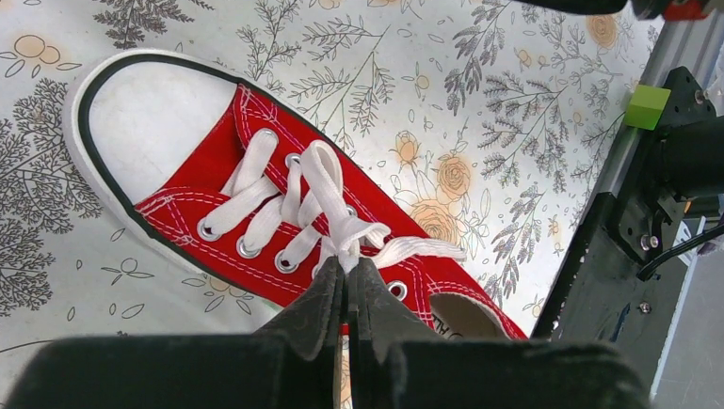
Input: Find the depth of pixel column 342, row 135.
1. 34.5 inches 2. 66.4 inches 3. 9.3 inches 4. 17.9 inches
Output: 3.
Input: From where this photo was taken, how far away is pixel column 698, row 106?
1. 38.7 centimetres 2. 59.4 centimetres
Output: 1.
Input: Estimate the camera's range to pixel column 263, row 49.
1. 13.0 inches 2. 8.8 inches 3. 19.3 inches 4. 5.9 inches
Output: 2.
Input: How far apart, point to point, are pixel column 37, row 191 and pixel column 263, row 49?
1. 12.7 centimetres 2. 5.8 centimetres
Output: 1.
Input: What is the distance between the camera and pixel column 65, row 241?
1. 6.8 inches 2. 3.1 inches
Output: 1.
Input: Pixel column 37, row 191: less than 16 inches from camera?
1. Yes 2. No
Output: 1.
